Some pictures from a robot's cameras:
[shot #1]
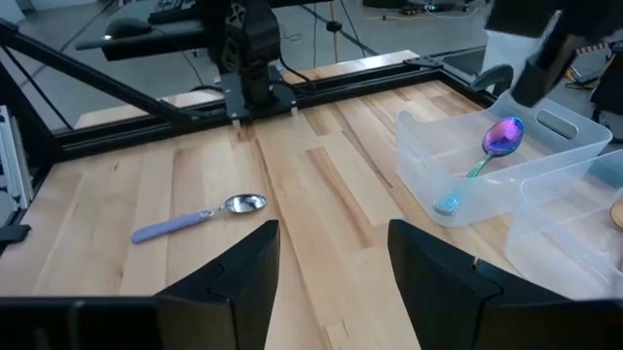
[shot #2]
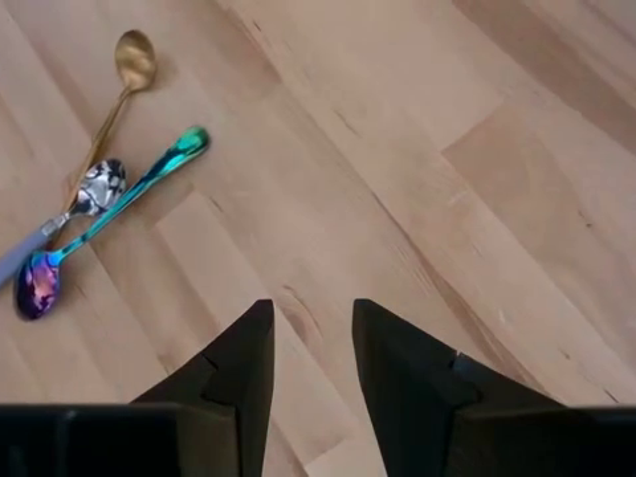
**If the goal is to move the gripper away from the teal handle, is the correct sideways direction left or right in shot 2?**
right

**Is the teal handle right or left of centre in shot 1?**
right

